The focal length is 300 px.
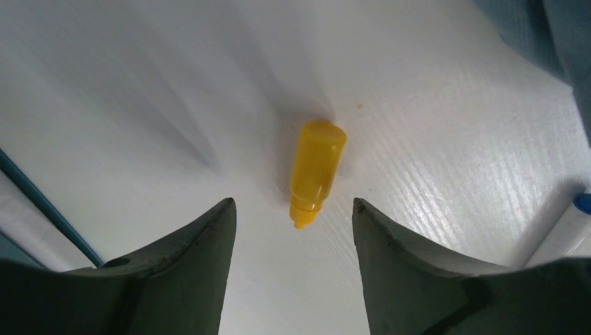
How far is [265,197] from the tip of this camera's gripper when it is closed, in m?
0.025

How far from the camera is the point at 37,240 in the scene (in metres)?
0.160

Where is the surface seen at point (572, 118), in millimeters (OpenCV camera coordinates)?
(129, -24, 139)

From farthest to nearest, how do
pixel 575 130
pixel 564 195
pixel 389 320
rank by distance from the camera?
pixel 564 195, pixel 575 130, pixel 389 320

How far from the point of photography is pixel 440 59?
0.125 meters

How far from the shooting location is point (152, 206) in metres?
0.174

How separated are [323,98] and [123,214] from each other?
0.137m

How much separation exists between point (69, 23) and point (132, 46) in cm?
2.4

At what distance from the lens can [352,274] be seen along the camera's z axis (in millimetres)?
208

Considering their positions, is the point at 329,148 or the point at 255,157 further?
the point at 255,157

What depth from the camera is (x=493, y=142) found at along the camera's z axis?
0.147 m

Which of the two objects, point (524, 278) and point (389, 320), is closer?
point (524, 278)

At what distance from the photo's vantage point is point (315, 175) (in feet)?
0.463

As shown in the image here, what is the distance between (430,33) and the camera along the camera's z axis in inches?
4.67

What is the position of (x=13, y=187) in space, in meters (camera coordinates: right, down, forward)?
(-0.147, 0.010, 0.154)

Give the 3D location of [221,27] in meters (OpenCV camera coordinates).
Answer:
(-0.030, -0.056, 0.119)

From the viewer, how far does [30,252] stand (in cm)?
16.1

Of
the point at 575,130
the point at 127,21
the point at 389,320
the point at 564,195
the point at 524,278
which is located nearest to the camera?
the point at 524,278

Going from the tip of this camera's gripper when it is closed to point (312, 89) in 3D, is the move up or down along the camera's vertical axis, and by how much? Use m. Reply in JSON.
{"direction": "up", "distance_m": 0.053}

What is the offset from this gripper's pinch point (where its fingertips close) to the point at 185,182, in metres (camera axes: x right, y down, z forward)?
(-0.060, -0.010, 0.014)

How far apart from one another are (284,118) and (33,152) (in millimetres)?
132

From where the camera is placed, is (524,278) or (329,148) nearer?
(524,278)

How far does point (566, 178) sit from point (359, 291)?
0.471 ft

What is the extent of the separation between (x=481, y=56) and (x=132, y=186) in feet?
0.598

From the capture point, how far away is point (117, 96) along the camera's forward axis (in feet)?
0.446

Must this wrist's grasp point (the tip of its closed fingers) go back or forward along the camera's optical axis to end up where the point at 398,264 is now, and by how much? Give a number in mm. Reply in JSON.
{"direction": "back", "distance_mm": 69}

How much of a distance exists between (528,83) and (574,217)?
0.094m
